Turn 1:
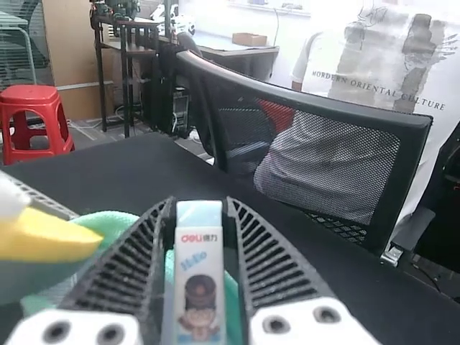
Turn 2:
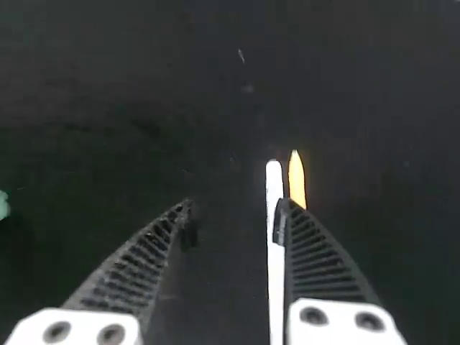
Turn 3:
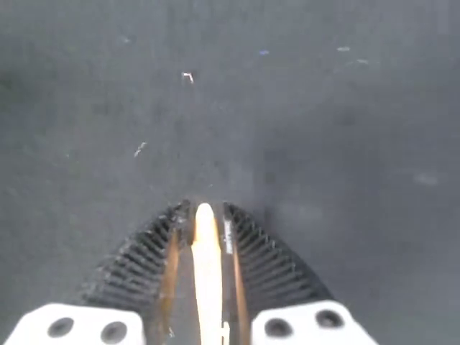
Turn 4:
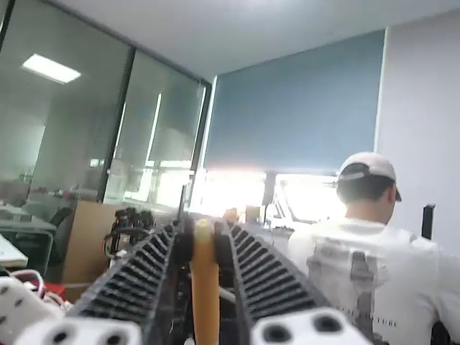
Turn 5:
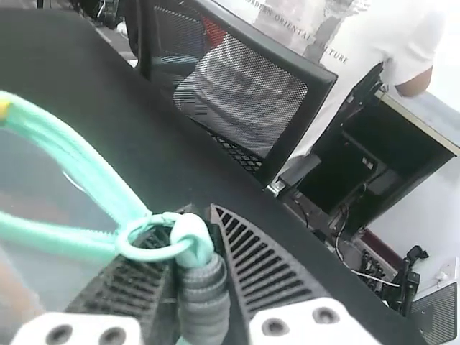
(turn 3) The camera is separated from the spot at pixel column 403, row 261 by 17.7cm.
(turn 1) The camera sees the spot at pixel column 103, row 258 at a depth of 9.5cm.
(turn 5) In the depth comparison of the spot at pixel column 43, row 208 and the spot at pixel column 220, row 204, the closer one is the spot at pixel column 43, row 208.
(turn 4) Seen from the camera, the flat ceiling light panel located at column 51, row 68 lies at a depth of 254.0cm.
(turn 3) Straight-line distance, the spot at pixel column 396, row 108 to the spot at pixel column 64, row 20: 14.3cm.
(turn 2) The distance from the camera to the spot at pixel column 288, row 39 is 28.4cm.
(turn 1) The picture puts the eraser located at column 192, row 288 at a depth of 11.4cm.
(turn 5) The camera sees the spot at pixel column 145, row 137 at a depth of 46.6cm.
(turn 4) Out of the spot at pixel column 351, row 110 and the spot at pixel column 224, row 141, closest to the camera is the spot at pixel column 351, row 110.
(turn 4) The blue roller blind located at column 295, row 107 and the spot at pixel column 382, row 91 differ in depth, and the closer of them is the spot at pixel column 382, row 91.
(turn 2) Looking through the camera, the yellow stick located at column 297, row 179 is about 24.8cm away.
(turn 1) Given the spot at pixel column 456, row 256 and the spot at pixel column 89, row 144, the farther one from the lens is the spot at pixel column 89, row 144.
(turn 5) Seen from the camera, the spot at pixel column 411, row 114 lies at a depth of 118.7cm.
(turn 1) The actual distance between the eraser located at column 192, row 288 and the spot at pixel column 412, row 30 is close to 71.2cm.
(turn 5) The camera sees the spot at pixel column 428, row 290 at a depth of 117.8cm.
